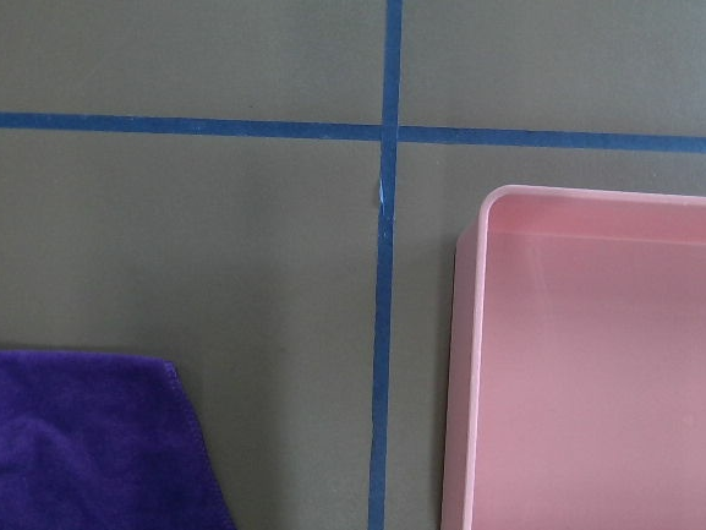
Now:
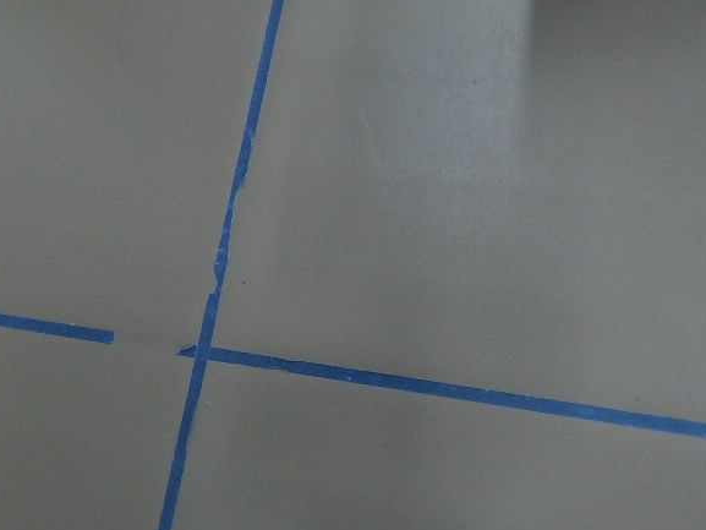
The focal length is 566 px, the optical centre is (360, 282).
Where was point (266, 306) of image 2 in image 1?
out of view
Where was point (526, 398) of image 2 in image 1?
[131, 120]
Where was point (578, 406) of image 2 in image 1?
[186, 122]
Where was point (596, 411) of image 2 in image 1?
[206, 125]
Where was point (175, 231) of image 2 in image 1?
out of view
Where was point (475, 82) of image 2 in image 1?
out of view
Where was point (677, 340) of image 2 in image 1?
[290, 38]
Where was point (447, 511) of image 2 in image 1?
[54, 250]
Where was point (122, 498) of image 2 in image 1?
out of view
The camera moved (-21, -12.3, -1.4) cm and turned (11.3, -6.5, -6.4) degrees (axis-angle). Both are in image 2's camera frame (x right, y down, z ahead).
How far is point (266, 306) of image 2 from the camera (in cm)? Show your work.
In image 1: out of view, so can't triangulate
Estimated depth ≈ 42.7 cm
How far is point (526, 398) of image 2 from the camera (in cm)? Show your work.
In image 1: (131, 120)
Lens distortion: small
Corrected for the turn = (131, 120) rotated by (-11.3, 6.5, 6.4) degrees = (222, 220)
Shift in x = 222 − 526 = -304 px
Pixels from centre = 222 − 360 = -138 px
Depth = (focal length × move right − pixels from centre × move ahead) / shift = (566 × (-21) − (-138) × (-1.4)) / (-304) = (-11886 − 193.2) / (-304) = -12079.2 / (-304) = 39.7 cm
